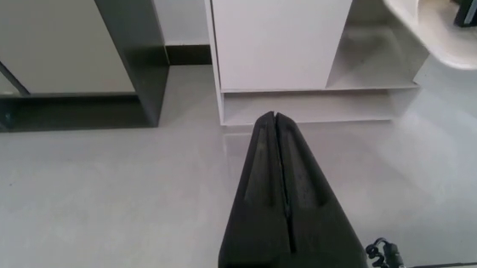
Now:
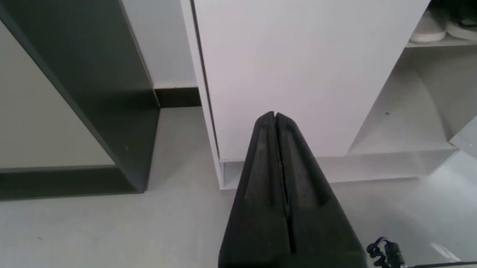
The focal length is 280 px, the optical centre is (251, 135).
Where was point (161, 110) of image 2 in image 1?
[171, 67]
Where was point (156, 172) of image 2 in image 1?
[167, 113]
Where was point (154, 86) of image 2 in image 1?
[165, 43]
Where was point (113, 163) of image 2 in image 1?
[135, 91]
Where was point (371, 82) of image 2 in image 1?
[337, 11]
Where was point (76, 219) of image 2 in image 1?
[100, 147]
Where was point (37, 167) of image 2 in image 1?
[73, 93]
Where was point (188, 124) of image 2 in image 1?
[195, 79]
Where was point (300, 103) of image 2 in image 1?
[284, 30]
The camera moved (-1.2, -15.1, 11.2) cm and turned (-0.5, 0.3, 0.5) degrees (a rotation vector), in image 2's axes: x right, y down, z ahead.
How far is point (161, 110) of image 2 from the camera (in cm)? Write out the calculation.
Same point in image 1: (171, 67)
Lens distortion: small
Corrected for the turn = (171, 67) rotated by (0.5, -0.3, -0.5) degrees = (169, 65)
Shift in y = 65 - 110 = -45 px
Pixels from centre = 65 - 135 = -70 px
Depth = (focal length × move down - pixels from centre × move ahead) / shift = (280 × (-15.1) - (-70) × 11.2) / (-45) = (-4228 - (-784)) / (-45) = -3444 / (-45) = 76.5 cm
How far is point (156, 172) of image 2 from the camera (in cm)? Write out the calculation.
Same point in image 1: (167, 113)
Lens distortion: small
Corrected for the turn = (167, 113) rotated by (0.5, -0.3, -0.5) degrees = (165, 111)
Shift in y = 111 - 172 = -61 px
Pixels from centre = 111 - 135 = -24 px
Depth = (focal length × move down - pixels from centre × move ahead) / shift = (280 × (-15.1) - (-24) × 11.2) / (-61) = (-4228 - (-268.8)) / (-61) = -3959.2 / (-61) = 64.9 cm
